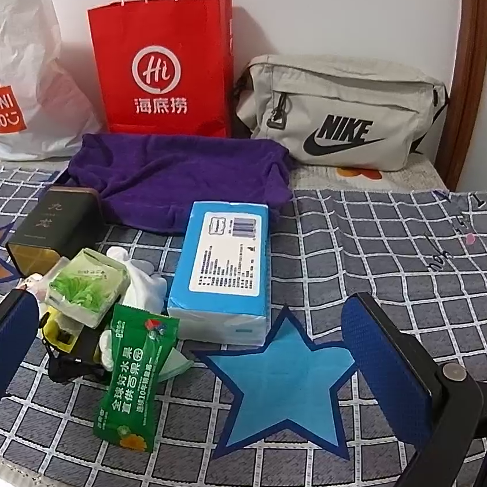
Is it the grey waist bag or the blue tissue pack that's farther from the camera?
grey waist bag

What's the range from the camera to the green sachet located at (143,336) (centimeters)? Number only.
28

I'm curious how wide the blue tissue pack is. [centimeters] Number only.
9

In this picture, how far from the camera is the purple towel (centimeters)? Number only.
58

